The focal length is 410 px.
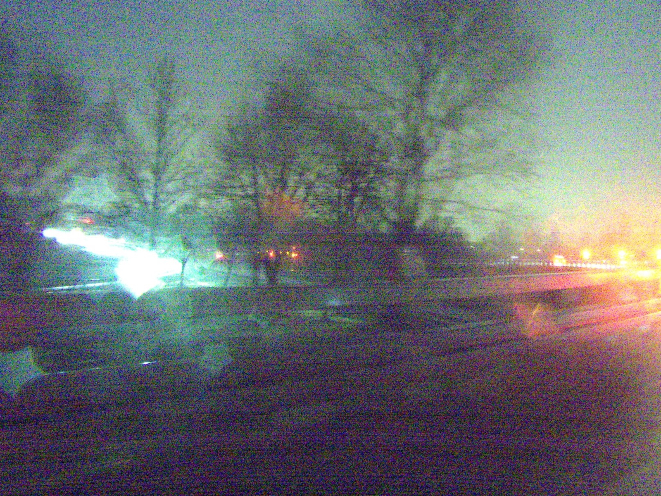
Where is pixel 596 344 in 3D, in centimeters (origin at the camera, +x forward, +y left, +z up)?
(585, -380, -132)

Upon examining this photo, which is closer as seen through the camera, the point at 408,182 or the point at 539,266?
the point at 539,266

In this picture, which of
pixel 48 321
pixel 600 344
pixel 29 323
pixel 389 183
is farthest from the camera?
pixel 48 321

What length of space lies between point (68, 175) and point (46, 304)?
20.5 meters

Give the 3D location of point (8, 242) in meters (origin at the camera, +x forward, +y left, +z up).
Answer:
(13.12, 10.47, 0.18)

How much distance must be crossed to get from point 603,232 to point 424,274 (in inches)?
141

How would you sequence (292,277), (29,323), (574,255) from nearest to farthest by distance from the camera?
1. (292,277)
2. (29,323)
3. (574,255)

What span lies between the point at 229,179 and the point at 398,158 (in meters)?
11.4

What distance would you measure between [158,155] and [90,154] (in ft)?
31.3

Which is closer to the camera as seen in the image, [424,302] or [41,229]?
[424,302]

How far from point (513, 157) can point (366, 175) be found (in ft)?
15.3

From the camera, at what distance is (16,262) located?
13.3 meters

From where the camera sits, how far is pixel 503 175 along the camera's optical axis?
1492 cm

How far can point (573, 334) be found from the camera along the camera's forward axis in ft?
17.4

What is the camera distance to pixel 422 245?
12.3 metres

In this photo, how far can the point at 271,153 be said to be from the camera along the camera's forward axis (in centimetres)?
1127

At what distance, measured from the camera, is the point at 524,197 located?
14.4 metres

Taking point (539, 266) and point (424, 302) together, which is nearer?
point (424, 302)

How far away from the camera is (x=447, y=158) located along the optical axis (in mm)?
11515

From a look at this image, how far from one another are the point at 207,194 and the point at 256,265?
431 centimetres

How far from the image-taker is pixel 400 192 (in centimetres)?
1265

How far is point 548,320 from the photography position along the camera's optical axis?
14.9ft

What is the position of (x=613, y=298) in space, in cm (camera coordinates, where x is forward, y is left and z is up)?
(582, -402, -69)
